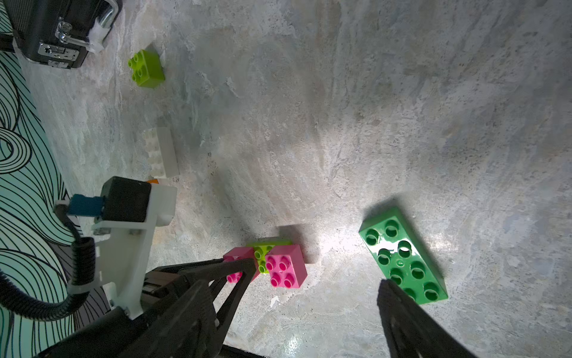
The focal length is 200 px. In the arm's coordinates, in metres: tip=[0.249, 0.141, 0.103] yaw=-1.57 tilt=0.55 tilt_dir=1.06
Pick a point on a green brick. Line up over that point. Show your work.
Green brick: pixel (402, 254)
Where the gripper would land: (344, 215)
Offset right in the image ≈ 0.047 m
Offset up in the image ≈ -0.012 m
Image right, in the arm's axes = (cos(yaw), sin(yaw)) = (cos(-1.57), sin(-1.57)) = (0.001, -1.000)
Image up, in the arm's axes = (-sin(yaw), cos(yaw)) = (1.000, 0.001)
Move = offset right · image right + offset up · image up = 0.047 · (0.001, -1.000) + (-0.012) · (1.000, 0.001) = (-0.012, -0.047) m
Goal = tip + move = (0.249, 0.141) + (-0.012, -0.047) = (0.237, 0.094) m
Length of the move = √((-0.012)² + (-0.047)²) = 0.049 m
Lined up to begin with (within 0.02 m)? 0.049 ≥ 0.02, so no
